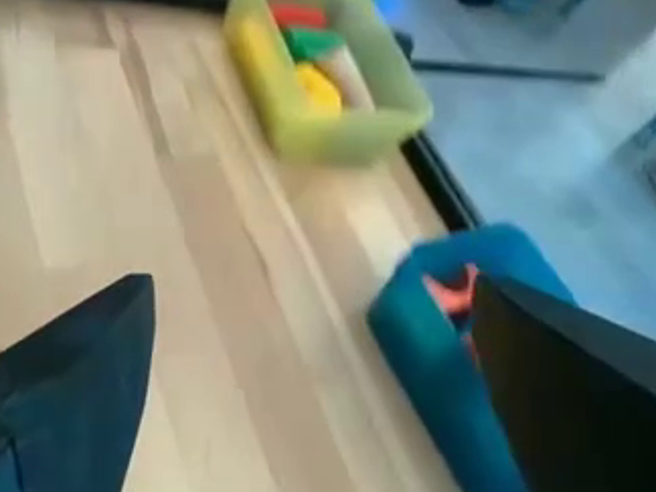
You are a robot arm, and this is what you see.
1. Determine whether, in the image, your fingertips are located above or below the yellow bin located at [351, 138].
below
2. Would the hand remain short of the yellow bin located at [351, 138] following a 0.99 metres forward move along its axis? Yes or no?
no
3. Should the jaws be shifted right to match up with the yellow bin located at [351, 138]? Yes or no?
yes
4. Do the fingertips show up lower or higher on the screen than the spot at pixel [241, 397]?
higher
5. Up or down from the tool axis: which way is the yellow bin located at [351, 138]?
down
